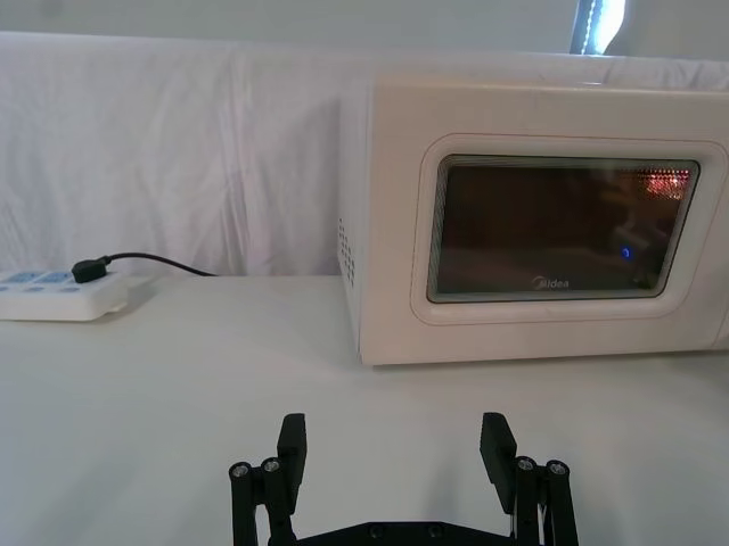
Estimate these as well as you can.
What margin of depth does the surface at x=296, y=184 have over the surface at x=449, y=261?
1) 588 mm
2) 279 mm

2)

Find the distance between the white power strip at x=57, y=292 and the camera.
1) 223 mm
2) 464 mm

2)

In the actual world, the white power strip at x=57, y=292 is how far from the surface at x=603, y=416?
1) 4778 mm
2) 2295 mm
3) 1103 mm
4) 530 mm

4)

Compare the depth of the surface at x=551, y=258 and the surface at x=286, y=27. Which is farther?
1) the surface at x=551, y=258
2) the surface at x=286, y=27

2)

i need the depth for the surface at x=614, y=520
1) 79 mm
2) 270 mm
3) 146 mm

2)

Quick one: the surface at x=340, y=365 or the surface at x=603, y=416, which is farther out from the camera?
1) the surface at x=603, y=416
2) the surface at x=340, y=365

2)

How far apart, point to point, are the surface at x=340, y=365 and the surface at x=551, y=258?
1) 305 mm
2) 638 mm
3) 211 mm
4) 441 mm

3)

